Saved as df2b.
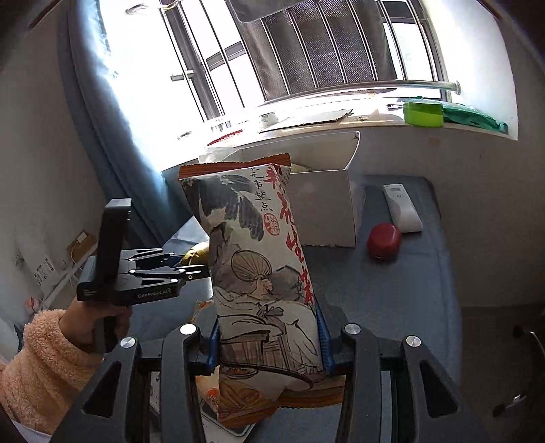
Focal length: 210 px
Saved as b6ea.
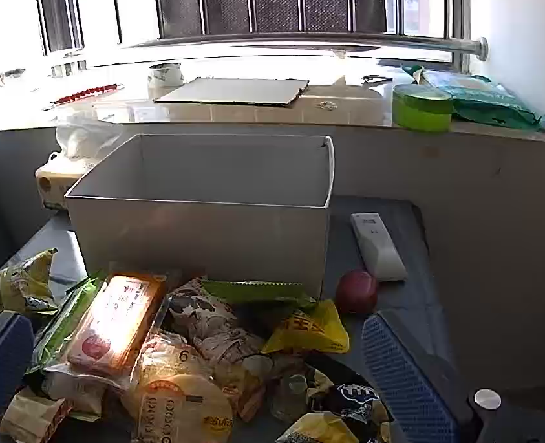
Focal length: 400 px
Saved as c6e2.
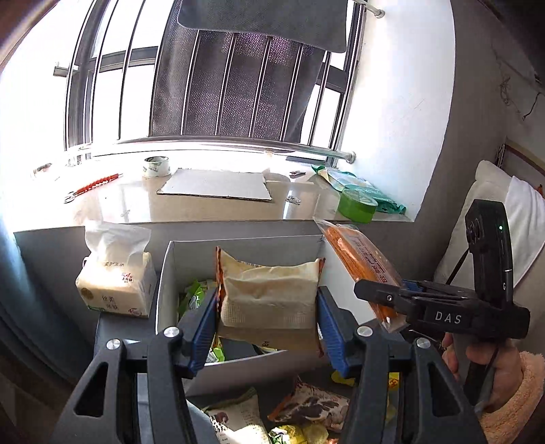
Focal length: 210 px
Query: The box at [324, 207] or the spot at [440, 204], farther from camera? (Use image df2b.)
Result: spot at [440, 204]
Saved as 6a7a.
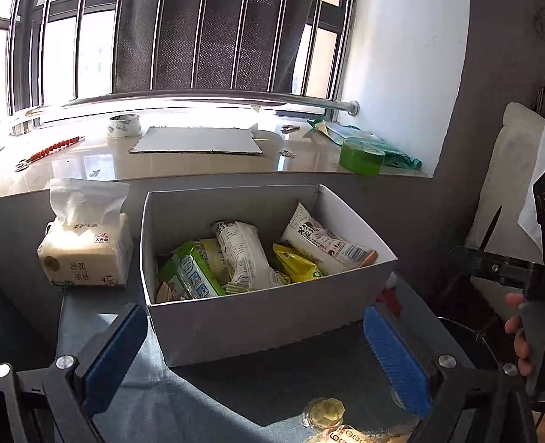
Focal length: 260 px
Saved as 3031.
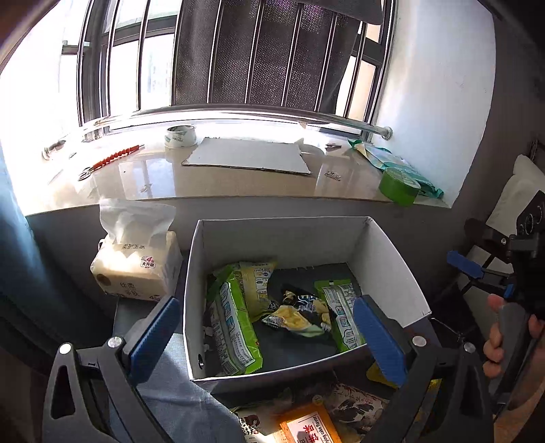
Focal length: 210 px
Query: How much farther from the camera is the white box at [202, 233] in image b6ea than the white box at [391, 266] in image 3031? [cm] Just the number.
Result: 12
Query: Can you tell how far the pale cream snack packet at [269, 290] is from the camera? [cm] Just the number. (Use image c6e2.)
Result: 11
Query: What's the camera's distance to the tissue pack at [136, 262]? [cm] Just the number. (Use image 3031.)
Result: 25
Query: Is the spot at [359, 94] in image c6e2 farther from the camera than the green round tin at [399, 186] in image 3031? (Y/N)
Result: Y
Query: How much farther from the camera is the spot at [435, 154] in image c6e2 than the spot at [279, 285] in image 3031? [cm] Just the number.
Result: 13
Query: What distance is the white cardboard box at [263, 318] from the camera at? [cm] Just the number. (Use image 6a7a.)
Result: 25
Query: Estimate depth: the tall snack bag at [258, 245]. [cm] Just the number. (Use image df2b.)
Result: 9
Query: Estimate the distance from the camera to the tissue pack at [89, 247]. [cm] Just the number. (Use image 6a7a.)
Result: 28
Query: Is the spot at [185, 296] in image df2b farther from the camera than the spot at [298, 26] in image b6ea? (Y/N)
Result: N
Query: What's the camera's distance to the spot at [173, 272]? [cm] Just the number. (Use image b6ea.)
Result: 40
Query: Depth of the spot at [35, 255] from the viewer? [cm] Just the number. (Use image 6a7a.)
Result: 34
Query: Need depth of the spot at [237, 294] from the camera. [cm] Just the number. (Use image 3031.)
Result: 27
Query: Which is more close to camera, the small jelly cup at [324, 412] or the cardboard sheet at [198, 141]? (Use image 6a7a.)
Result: small jelly cup
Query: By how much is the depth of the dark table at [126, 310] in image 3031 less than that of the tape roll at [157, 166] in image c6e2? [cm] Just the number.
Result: 25
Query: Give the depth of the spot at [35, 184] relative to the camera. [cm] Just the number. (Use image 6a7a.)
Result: 32
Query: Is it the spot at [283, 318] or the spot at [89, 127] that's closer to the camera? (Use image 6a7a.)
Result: spot at [283, 318]
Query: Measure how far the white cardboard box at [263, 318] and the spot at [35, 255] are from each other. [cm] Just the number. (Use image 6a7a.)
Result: 44
